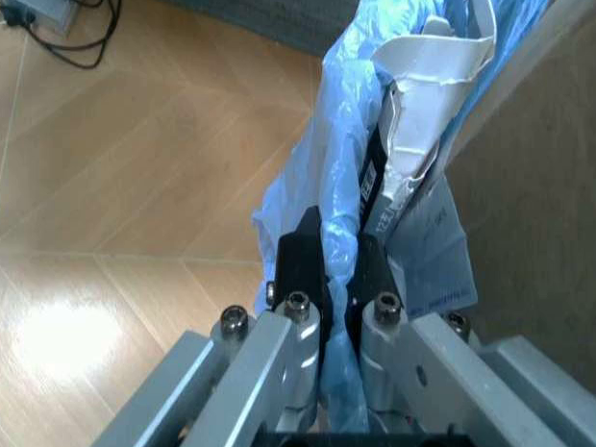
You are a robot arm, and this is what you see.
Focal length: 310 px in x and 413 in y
Is the spot at column 209, row 88 nearer the camera than the spot at column 81, row 249 is?
A) No
B) Yes
Answer:
A
Distance of the spot at column 168, row 329 from the lens?
A) 80.4 cm
B) 50.4 cm
C) 31.5 cm
D) 19.8 cm
Answer:
A
Could you estimate how far the spot at column 58, row 62 is from the camera?
A) 181.4 cm
B) 38.9 cm
C) 84.0 cm
Answer:
C
I need to know which of the spot at column 18, row 374 and the spot at column 166, row 160 is farther from the camera.
A) the spot at column 166, row 160
B) the spot at column 18, row 374
Answer:
A
From the camera, how far is the spot at column 185, row 227?
A) 87.4 cm
B) 53.5 cm
Answer:
A
